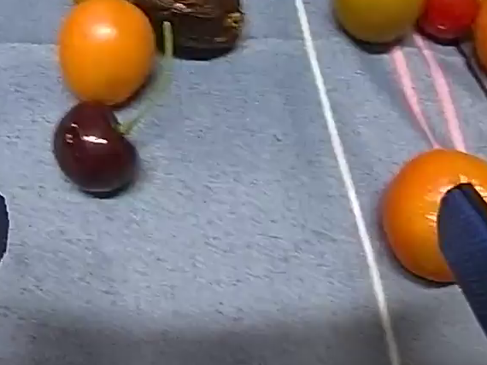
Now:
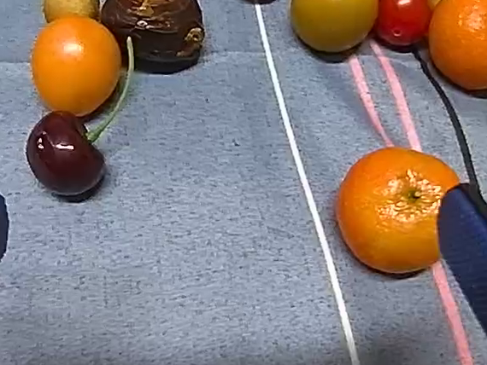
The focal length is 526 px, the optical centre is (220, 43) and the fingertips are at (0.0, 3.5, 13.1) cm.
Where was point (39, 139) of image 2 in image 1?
[68, 131]
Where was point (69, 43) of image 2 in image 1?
[101, 26]
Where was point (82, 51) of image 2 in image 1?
[115, 35]
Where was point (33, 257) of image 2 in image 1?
[59, 257]
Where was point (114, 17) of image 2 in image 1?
out of view
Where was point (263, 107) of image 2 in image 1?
[305, 99]
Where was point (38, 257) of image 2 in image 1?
[64, 257]
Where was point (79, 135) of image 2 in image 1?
[111, 126]
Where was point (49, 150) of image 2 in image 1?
[80, 143]
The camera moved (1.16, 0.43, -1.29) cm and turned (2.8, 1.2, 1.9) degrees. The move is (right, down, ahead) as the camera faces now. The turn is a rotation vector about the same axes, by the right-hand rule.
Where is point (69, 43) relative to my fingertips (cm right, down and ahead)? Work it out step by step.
In image 1: (101, 26)
Lens distortion: too large to triangulate
Depth ≈ 18.8 cm
Right of the camera ≈ -5.6 cm
Down from the camera ≈ 0.0 cm
Offset = (right, down, depth) - fingertips = (-5.6, 0.0, 18.8) - (0.0, 3.5, 13.1) = (-5.6, -3.5, 5.7) cm
Is that point where the fingertips would close? no
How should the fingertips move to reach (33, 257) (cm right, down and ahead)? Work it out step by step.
In image 1: (59, 257)
Lens distortion: too large to triangulate
Depth ≈ 15.8 cm
Right of the camera ≈ -6.3 cm
Down from the camera ≈ 7.2 cm
Offset = (right, down, depth) - fingertips = (-6.3, 7.2, 15.8) - (0.0, 3.5, 13.1) = (-6.3, 3.7, 2.7) cm
Is that point where the fingertips would close? no
